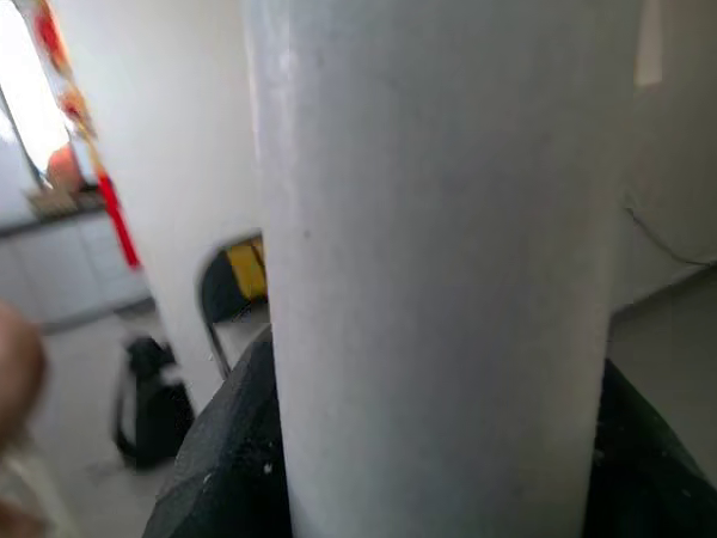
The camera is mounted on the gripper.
Question: What distance separates point (483,213) from the camera? Reply in plain English.
Answer: Relative to the camera, point (483,213) sits at a depth of 53 mm.

Question: Looking at this photo, what's the depth of point (461,234)? Reply in plain English.
Answer: The depth of point (461,234) is 53 mm.

Question: How far does the camera sit from point (406,4)? Reply in plain English.
Answer: The depth of point (406,4) is 48 mm.

Question: Find the distance between point (571,491) and the camera. Reply in plain English.
Answer: From where the picture was taken, point (571,491) is about 58 mm away.

